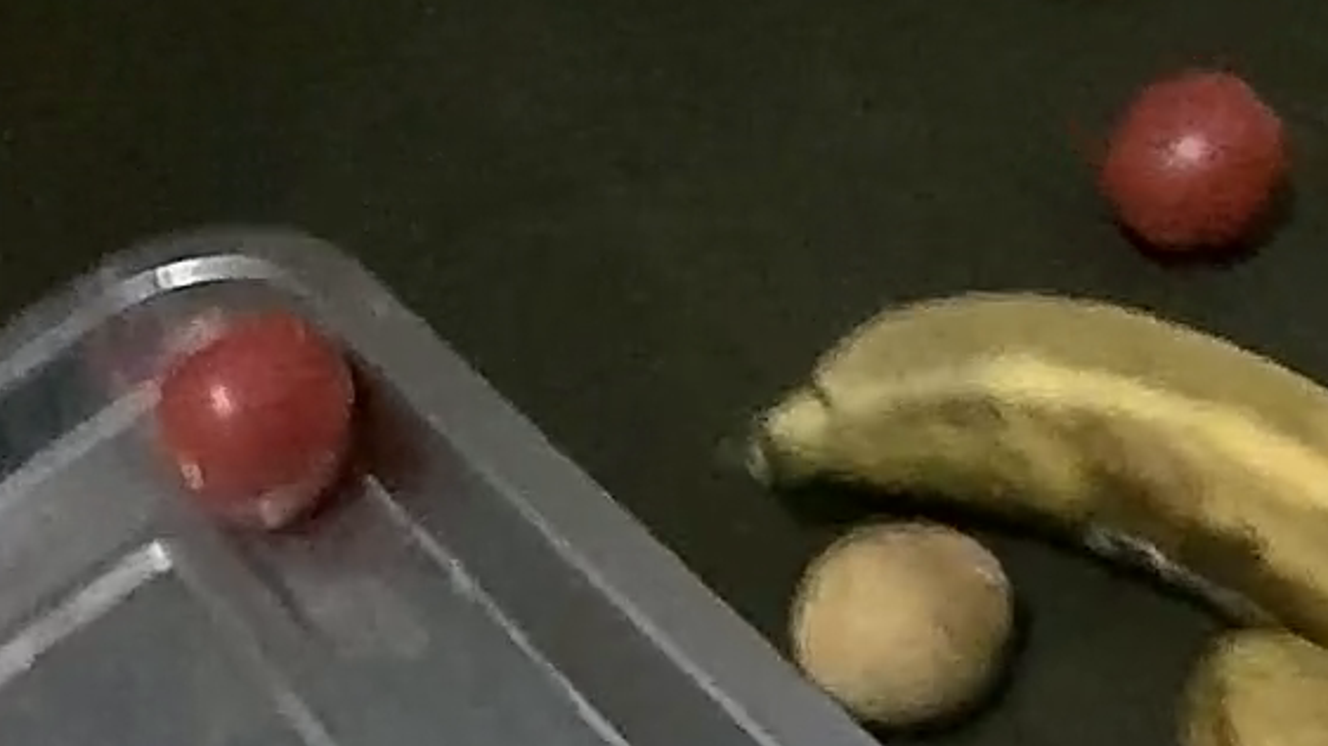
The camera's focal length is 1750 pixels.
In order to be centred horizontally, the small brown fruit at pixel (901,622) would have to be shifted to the left.
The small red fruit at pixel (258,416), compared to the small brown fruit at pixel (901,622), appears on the left side in the image.
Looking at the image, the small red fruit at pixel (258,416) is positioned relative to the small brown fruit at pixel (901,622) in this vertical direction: up.
